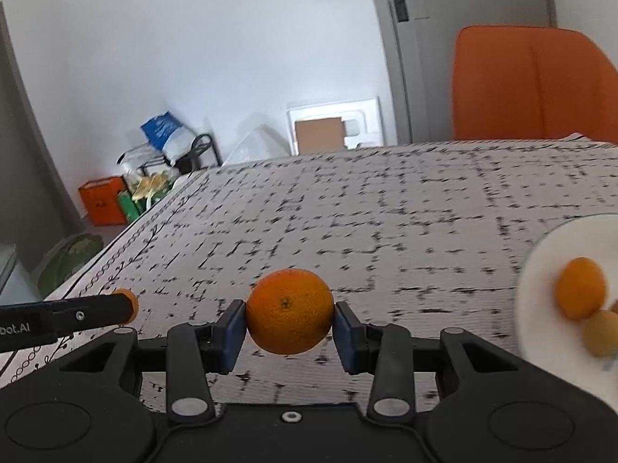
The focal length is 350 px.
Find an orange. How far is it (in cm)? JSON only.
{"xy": [290, 311], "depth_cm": 12.2}
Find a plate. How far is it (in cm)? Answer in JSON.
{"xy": [540, 263], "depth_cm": 17.0}
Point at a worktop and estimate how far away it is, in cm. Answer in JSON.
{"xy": [374, 221], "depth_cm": 30.6}
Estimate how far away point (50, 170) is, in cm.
214.6
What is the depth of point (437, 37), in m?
1.279
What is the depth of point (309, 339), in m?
0.121
